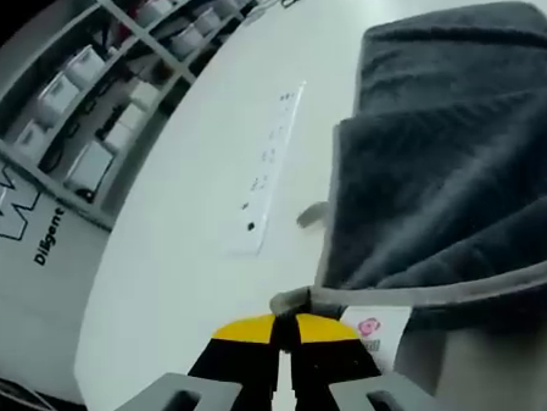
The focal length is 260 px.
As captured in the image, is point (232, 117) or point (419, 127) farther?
point (232, 117)

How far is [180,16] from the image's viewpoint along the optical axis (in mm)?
2800

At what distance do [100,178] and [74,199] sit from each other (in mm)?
417

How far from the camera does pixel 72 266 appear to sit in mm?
1681

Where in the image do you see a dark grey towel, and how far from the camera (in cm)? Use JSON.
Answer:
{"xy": [472, 153], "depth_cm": 15.5}

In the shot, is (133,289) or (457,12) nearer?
(457,12)

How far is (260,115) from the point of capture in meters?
0.422

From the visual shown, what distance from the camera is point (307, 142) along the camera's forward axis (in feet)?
1.014

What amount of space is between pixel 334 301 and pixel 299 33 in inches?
25.20

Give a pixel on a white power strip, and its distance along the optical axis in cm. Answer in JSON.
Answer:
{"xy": [269, 171], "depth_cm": 32.7}

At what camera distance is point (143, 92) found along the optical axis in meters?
2.056

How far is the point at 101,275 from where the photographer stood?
58.3 cm

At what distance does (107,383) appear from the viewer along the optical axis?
33.8cm

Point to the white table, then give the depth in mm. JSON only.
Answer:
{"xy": [190, 237], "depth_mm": 369}

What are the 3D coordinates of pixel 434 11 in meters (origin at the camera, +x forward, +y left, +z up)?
(0.272, -0.261, 0.316)

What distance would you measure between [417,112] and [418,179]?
0.076 metres

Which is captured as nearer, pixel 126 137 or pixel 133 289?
pixel 133 289

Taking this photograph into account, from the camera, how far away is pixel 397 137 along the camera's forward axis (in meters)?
0.196

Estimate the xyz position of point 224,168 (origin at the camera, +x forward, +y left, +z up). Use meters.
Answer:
(0.402, 0.077, 0.057)

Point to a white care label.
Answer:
(375, 331)

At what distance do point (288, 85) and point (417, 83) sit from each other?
0.242 m
